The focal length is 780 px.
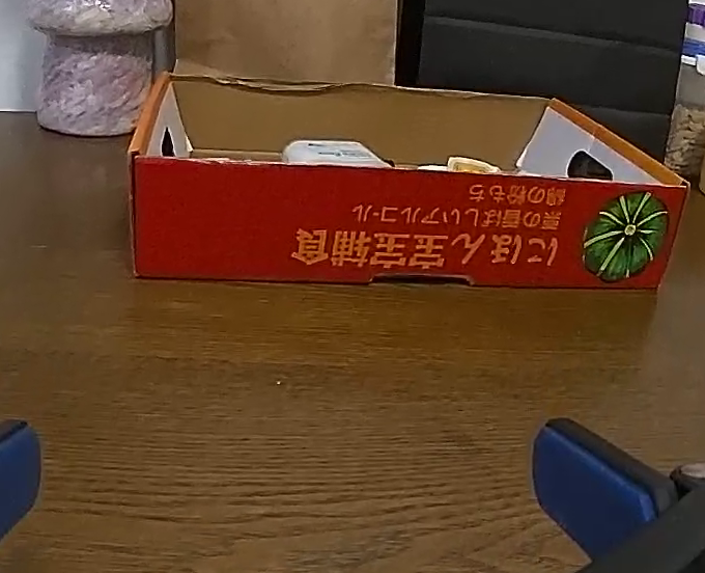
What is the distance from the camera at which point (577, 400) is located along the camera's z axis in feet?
1.155

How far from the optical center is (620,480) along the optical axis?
0.110 m

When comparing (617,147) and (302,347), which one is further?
(617,147)

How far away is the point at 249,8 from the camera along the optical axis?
662mm

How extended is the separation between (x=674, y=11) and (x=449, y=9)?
0.718 feet

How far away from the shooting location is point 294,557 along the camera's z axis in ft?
0.807

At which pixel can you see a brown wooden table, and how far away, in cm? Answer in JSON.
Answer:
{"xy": [293, 374], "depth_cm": 35.0}

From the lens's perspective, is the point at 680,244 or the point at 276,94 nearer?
the point at 680,244

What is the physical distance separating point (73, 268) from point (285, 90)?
0.258 m

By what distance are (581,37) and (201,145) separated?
34.9cm

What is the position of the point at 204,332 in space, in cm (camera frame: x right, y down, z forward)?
(-7.2, 2.3, 37.5)

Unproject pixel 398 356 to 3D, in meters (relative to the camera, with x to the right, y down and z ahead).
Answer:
(0.022, 0.034, 0.373)

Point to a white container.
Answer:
(332, 153)

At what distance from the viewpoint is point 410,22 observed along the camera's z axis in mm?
668

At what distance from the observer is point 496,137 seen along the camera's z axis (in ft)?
2.125

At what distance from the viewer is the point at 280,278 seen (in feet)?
1.405

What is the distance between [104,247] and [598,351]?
29.1 cm

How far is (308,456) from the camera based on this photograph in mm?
298

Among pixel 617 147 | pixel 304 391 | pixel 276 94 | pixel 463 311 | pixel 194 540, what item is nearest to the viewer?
pixel 194 540
